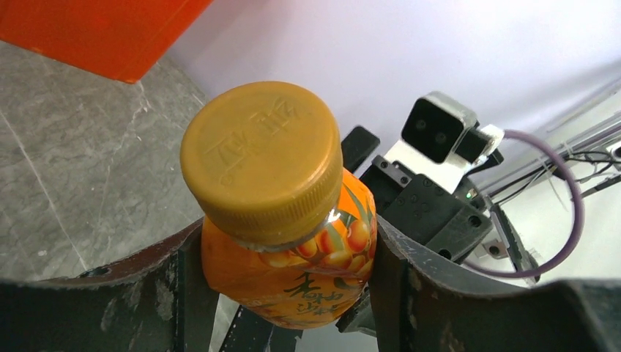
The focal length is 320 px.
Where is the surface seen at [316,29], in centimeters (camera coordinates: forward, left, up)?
(67.0, -1.5, 31.5)

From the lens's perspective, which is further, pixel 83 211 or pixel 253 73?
pixel 253 73

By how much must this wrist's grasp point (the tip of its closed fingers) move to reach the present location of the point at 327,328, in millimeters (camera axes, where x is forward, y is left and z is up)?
(434, -39, -260)

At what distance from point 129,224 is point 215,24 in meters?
0.502

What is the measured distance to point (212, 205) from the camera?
0.068 meters

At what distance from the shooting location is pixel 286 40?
2.267 feet

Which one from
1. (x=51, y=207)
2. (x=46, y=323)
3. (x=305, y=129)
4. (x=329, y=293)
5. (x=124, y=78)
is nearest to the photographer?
(x=46, y=323)

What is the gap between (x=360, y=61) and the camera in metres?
0.685

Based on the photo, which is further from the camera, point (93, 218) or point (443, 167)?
point (93, 218)

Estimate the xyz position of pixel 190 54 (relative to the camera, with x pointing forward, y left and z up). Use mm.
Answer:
(741, 281, 291)

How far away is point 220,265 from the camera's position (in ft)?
0.326

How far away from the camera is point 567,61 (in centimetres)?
61.9

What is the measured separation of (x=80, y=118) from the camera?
42.9cm

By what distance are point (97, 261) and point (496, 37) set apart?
2.500ft

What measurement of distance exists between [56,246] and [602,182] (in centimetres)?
86.1

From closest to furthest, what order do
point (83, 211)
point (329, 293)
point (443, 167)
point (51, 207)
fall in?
point (329, 293)
point (443, 167)
point (51, 207)
point (83, 211)

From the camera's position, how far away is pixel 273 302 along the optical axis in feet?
0.353

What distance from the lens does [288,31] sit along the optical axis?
68.2 centimetres

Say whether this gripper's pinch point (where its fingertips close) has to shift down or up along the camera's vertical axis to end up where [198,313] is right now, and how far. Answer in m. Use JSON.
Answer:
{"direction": "down", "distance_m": 0.027}

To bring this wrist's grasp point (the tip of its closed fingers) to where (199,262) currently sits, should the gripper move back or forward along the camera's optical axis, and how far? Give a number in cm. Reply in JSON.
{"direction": "back", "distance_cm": 4.4}

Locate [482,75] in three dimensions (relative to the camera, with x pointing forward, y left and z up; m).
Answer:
(0.656, -0.361, 0.215)

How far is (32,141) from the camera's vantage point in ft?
1.189

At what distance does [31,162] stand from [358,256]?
0.413m

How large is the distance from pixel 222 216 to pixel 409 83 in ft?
2.283

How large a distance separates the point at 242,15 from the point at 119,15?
1.010ft

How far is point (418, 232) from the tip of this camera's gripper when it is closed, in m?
0.104

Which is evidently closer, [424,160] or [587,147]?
[424,160]
